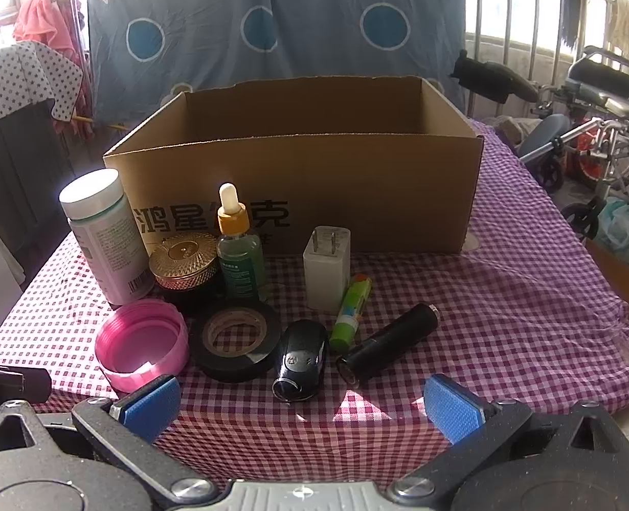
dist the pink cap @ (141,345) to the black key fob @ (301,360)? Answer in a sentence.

My estimate is 11.7 centimeters.

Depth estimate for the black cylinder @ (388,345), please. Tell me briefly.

Close to 23.0 centimeters.

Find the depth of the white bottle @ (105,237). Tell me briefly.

Estimated at 24.7 centimeters.

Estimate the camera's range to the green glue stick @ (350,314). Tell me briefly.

Estimated at 25.2 centimeters.

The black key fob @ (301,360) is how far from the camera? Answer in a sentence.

It's roughly 22.2 centimeters from the lens.

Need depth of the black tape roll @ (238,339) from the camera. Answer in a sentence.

The camera is 24.4 centimeters from the black tape roll @ (238,339).

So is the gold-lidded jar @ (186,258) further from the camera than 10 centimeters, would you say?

Yes.

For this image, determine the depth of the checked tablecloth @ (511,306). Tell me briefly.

About 26.3 centimeters.

